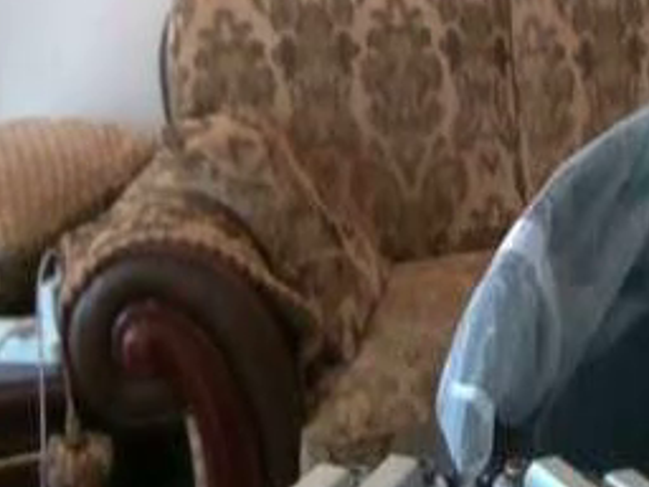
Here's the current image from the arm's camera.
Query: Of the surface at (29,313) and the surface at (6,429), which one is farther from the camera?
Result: the surface at (29,313)
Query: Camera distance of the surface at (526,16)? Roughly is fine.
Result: 187 centimeters
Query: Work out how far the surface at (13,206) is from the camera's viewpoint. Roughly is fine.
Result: 159 centimeters
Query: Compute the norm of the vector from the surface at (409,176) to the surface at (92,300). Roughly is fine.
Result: 80 centimeters
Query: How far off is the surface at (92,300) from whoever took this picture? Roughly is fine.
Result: 124 centimeters
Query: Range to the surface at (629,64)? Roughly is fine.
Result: 186 centimeters
